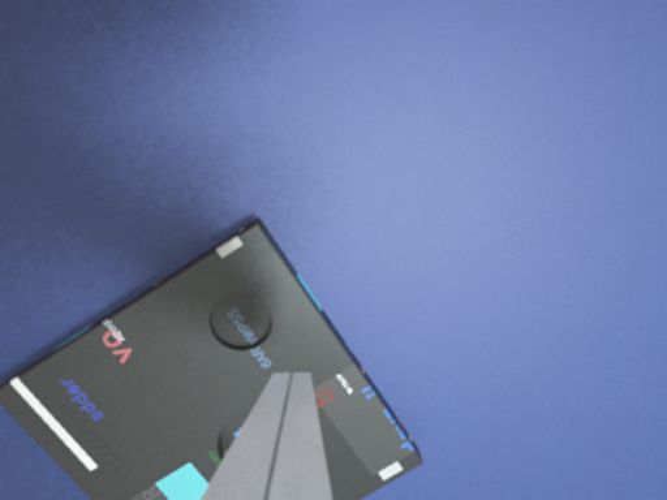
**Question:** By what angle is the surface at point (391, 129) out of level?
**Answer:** About 0°

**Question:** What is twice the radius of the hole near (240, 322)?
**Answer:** About 2 centimeters

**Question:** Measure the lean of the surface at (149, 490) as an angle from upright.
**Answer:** About 90°

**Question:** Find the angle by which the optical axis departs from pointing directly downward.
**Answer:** About 15°

